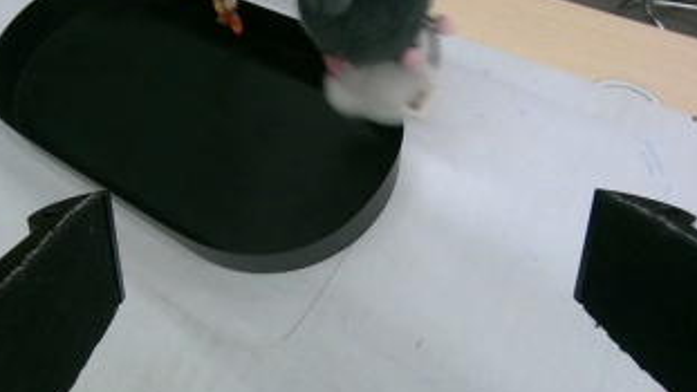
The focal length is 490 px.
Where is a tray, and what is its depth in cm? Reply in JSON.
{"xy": [178, 108], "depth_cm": 32.5}
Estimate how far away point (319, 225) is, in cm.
27.0
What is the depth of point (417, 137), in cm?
29.1
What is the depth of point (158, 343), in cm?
25.2
